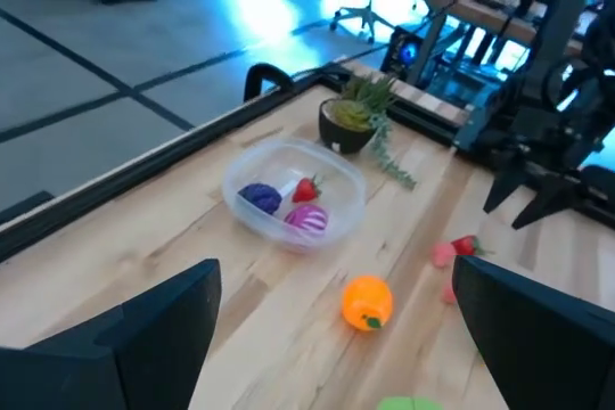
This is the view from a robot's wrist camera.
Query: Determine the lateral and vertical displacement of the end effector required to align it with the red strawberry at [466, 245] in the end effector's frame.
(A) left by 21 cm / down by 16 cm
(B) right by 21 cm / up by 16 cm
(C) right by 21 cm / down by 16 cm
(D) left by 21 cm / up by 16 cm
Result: (C)
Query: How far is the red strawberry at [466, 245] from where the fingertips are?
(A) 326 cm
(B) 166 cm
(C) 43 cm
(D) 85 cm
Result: (C)
